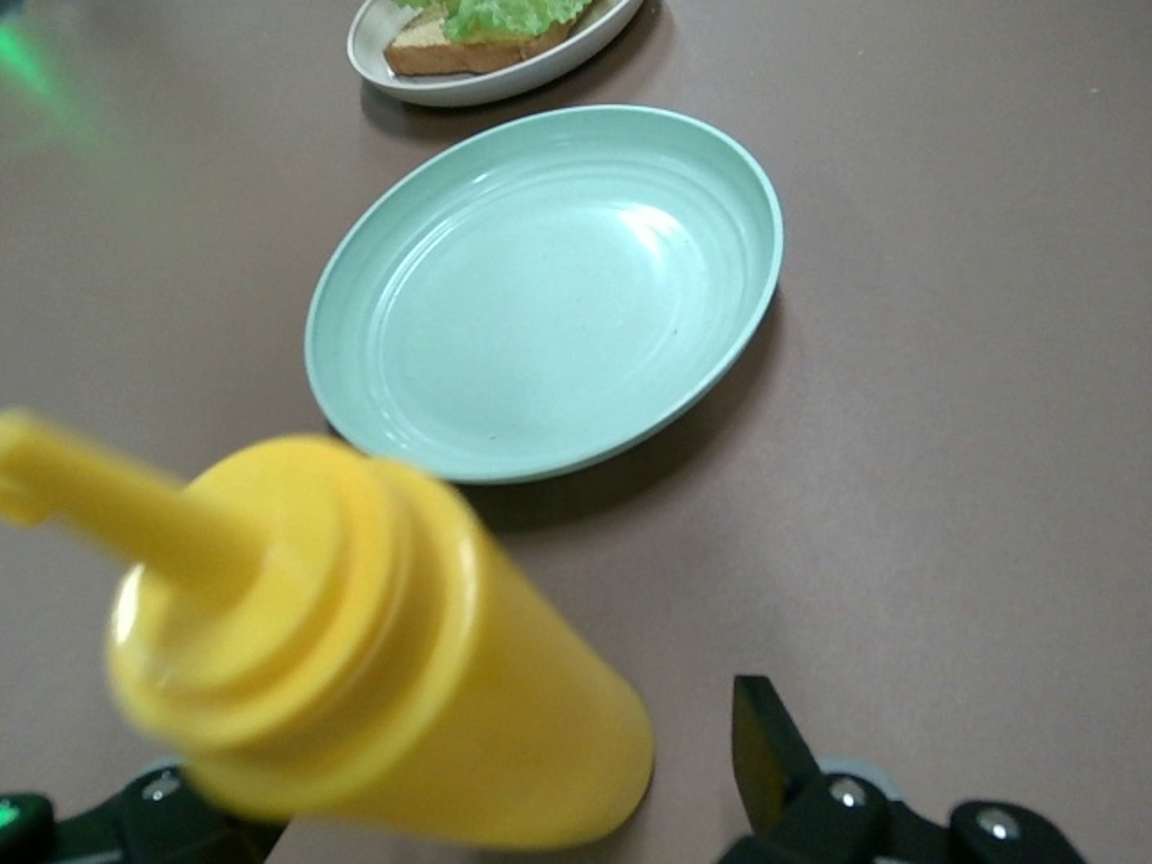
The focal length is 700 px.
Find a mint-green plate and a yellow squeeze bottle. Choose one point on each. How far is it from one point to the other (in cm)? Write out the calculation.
Mint-green plate: at (558, 283), depth ≈ 30.0 cm
Yellow squeeze bottle: at (326, 634), depth ≈ 7.6 cm
Offset in the image plane ≈ 8.9 cm
Depth offset = 30.0 - 7.6 = 22.4 cm
Distance = √(offset in the image plane² + depth offset²) = √(8.9² + 22.4²) = 24.1 cm
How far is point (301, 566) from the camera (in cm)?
7.8
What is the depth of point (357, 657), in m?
0.075
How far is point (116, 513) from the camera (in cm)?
6.5
